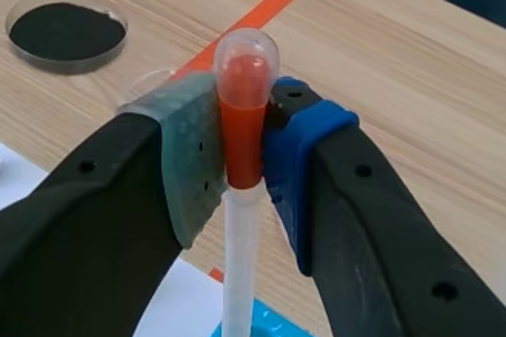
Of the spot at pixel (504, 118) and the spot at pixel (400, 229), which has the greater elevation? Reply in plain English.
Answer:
The spot at pixel (400, 229) is higher.
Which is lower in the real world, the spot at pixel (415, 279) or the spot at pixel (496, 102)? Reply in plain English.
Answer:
It's the spot at pixel (496, 102).
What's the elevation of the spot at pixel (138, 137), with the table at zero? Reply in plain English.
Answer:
It's 9.9 in up.
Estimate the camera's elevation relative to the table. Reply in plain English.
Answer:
It's 12.8 in up.
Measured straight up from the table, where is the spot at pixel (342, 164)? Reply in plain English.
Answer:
Its height is 10.1 in.
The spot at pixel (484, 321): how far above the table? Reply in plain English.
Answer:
Its height is 10.7 in.
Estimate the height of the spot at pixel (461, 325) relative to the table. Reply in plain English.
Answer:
Its height is 10.6 in.
